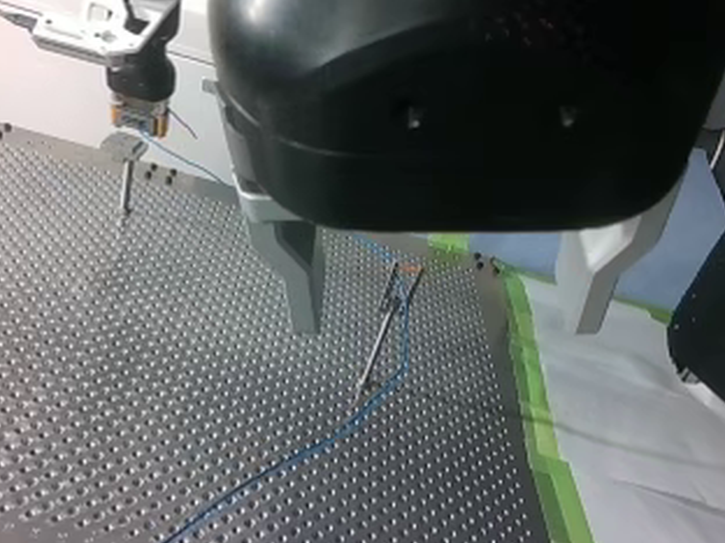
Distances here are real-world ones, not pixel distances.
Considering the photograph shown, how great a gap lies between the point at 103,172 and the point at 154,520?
0.605m

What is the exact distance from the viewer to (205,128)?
5.099ft

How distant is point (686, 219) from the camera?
55.34 inches

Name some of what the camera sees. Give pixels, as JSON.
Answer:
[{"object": "cable", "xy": [286, 465]}, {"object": "clip post", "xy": [384, 335]}]

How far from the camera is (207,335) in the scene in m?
0.802

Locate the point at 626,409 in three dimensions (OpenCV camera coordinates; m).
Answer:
(0.354, 0.186, 0.932)

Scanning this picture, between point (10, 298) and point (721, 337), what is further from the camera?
point (721, 337)

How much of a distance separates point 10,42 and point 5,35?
0.048 ft

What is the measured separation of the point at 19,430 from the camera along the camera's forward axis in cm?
62.4

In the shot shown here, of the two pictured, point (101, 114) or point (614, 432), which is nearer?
point (614, 432)

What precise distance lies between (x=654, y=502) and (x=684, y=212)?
0.806m

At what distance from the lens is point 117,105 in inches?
32.63

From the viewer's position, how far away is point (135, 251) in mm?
899

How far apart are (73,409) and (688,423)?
0.777 meters

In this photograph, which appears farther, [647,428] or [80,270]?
[647,428]

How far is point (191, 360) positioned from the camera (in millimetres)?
761

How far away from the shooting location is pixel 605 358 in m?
1.026

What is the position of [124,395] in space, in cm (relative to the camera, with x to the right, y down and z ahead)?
(-23.0, 12.1, 69.1)
